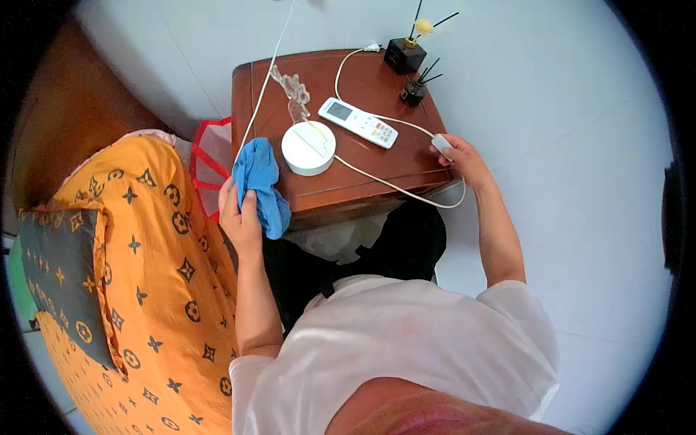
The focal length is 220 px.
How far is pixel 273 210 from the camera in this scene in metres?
0.337

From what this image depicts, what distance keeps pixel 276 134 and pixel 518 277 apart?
0.537 m

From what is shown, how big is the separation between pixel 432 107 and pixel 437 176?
0.177m

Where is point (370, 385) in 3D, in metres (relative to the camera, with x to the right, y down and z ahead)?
(0.028, 0.154, 0.161)

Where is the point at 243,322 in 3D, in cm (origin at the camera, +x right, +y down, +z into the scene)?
(-16.8, 18.0, 32.7)

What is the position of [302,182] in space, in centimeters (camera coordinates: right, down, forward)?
(-7.2, -6.8, 41.9)

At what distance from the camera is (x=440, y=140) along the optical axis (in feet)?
1.287

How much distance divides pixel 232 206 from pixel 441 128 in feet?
1.552

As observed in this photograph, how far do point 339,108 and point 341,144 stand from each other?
0.078 metres

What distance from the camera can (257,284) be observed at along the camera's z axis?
13.04 inches

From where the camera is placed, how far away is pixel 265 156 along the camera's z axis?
337mm

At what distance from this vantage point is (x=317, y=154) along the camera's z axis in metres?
0.375

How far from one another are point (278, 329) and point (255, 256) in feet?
0.561

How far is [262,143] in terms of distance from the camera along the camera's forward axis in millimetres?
342

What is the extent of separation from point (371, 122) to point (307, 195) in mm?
193

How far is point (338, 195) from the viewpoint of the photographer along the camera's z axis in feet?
1.369

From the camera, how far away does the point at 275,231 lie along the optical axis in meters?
0.336

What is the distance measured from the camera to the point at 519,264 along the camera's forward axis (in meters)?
0.304
